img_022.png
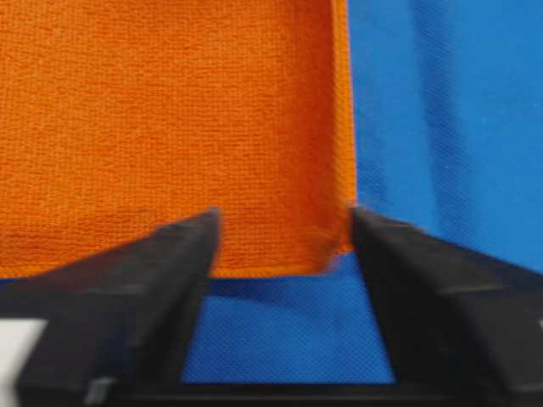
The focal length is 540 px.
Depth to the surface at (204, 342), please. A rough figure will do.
19 cm
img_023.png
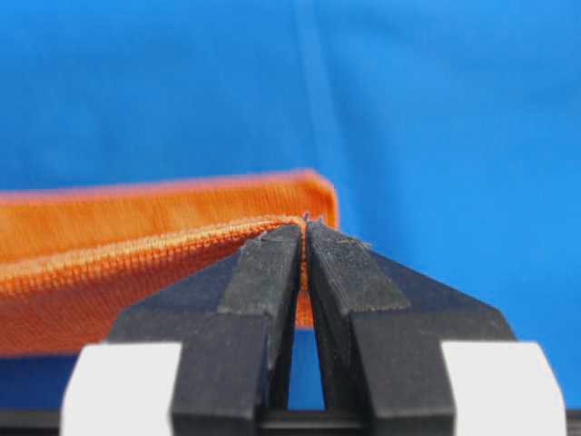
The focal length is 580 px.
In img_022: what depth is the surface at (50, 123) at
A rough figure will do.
20 cm
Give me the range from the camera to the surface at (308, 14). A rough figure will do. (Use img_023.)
28 cm
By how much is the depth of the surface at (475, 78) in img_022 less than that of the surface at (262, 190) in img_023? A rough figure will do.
4 cm
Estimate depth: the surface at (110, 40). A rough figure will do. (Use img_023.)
28 cm
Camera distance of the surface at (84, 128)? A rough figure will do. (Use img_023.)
26 cm
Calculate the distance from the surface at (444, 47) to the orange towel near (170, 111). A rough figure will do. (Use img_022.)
11 cm
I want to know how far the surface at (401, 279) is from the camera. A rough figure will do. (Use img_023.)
10 cm
